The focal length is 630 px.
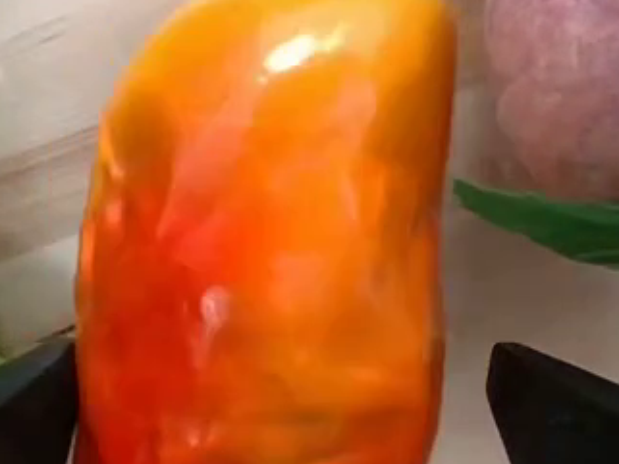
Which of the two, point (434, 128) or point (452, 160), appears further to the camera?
point (452, 160)

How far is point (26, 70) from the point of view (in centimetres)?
13.3

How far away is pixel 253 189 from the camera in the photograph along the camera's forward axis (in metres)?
0.076

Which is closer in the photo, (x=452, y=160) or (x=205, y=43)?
(x=205, y=43)

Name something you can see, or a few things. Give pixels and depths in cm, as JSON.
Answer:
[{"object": "orange-red oblong fruit", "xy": [267, 278], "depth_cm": 7.5}]

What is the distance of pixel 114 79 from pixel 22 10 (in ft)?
0.082

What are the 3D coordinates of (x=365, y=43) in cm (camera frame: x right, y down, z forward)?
(0.6, -2.3, 7.7)

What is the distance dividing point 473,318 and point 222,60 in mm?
85

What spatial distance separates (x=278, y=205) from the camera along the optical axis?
75mm

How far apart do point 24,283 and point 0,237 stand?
12 mm

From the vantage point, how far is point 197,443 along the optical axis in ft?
0.253

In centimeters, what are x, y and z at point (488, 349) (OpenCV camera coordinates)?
(3.8, 2.5, 13.8)

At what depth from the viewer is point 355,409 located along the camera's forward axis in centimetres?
7.8

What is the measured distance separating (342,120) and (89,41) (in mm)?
79

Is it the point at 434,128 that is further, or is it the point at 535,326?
the point at 535,326

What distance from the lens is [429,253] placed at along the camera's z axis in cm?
8.6

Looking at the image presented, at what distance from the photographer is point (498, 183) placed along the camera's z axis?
5.08 inches

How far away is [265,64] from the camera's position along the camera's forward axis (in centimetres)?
7.6
